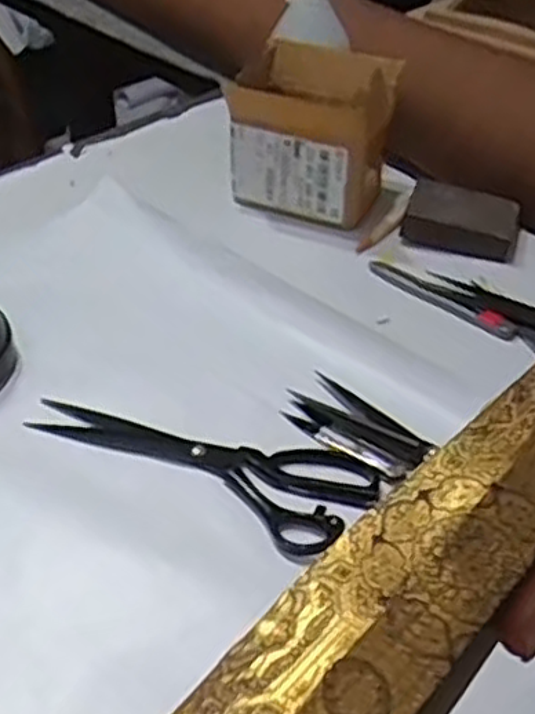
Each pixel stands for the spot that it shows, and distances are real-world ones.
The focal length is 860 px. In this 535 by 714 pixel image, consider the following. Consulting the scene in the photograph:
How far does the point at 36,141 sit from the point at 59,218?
138.3 centimetres

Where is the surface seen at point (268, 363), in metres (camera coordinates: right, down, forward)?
(0.001, 0.005, 0.655)

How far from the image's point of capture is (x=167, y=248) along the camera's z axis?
2.455ft

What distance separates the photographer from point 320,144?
759mm

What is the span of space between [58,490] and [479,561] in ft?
1.250

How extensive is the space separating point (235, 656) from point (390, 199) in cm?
70.0

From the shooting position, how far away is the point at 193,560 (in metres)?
0.512

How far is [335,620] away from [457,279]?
0.569 metres

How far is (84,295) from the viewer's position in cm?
72.0

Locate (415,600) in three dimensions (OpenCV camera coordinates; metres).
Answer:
(0.036, 0.059, 0.203)

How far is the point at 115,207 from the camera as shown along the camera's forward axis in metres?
0.801

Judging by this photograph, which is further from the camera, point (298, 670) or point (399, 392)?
point (399, 392)

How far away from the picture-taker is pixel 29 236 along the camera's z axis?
2.617 feet

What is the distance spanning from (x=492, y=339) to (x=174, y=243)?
0.282 m

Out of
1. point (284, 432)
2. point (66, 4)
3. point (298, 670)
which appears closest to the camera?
point (298, 670)

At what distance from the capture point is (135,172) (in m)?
0.830

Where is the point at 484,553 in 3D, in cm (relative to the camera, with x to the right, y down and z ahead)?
(5.6, 5.0, 21.6)

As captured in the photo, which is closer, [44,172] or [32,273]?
[32,273]

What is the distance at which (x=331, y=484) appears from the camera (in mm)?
550

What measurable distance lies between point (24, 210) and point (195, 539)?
0.442 m

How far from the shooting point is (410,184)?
848 mm

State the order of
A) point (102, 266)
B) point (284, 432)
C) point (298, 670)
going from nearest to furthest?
point (298, 670)
point (284, 432)
point (102, 266)

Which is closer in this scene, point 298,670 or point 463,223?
point 298,670
